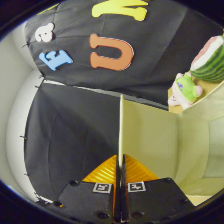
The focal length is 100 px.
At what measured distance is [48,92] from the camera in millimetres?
802

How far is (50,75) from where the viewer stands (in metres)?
0.817

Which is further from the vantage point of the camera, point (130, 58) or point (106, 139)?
point (106, 139)

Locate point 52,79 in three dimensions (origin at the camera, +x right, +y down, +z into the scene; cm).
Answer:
(-63.7, -39.5, 87.6)

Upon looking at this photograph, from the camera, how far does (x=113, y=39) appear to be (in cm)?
40.6

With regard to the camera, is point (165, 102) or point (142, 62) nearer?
point (142, 62)

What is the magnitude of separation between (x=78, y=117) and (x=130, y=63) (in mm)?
580

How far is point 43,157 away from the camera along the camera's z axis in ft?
1.830

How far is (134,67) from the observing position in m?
0.572

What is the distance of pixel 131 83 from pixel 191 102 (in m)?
0.494

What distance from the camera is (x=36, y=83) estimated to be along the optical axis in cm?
82.8

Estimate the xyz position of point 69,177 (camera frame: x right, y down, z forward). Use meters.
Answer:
(-0.330, 0.552, 0.536)

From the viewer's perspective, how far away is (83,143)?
0.681 metres

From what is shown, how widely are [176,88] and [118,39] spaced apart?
16.41 inches

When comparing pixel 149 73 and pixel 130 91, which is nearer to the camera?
pixel 149 73

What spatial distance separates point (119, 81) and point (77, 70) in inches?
14.14

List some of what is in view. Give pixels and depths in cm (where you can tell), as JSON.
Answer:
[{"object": "plush watermelon slice", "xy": [215, 59]}, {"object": "green hat", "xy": [185, 90], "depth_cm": 31.8}]

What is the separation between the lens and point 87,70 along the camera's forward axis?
68.9cm
